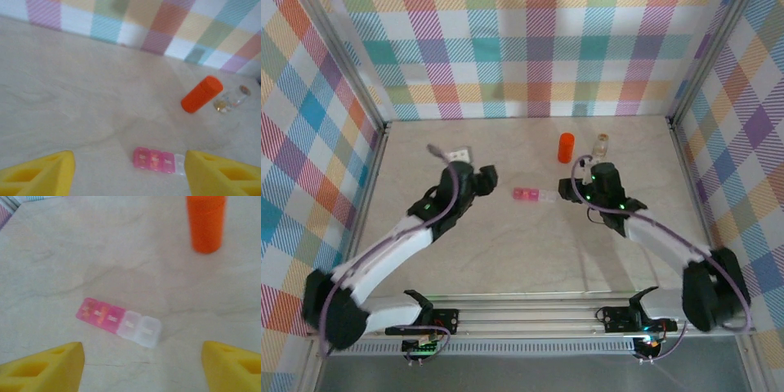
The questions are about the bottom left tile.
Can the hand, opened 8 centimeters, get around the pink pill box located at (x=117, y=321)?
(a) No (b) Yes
(b)
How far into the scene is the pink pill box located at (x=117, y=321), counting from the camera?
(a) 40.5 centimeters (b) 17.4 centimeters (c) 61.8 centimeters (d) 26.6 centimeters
(d)
